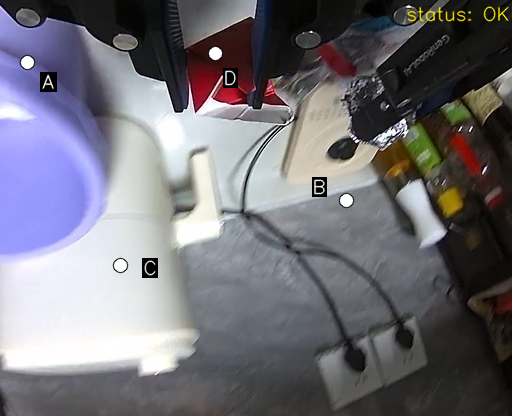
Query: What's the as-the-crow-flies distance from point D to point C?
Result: Straight line: 19.9 centimeters.
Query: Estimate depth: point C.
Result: Maybe 24.8 centimeters.
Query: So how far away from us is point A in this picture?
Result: It's about 12.3 centimeters away.
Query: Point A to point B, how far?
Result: Approximately 53.4 centimeters.
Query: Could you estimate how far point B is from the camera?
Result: Somewhere near 57.4 centimeters.
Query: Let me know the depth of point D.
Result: Roughly 10.8 centimeters.
